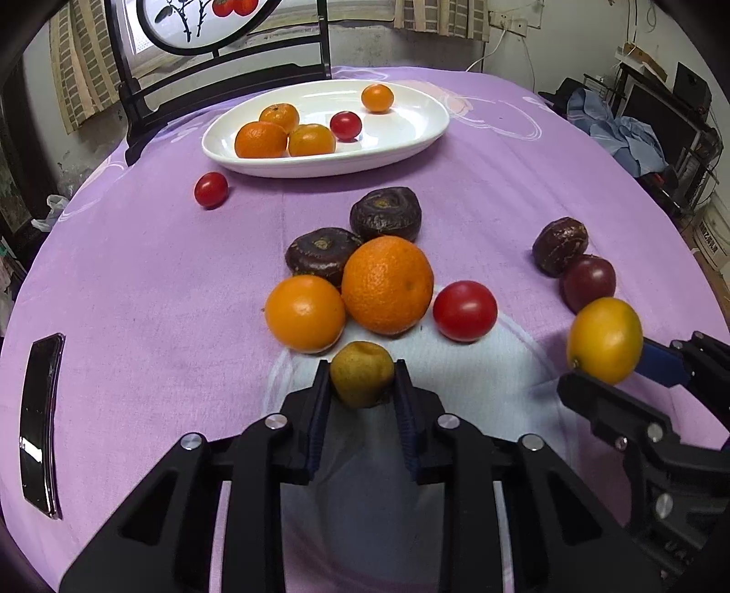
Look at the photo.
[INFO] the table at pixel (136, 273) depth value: 16.5 centimetres
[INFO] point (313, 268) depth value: 13.6 centimetres
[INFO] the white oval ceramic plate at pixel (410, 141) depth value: 18.2 centimetres
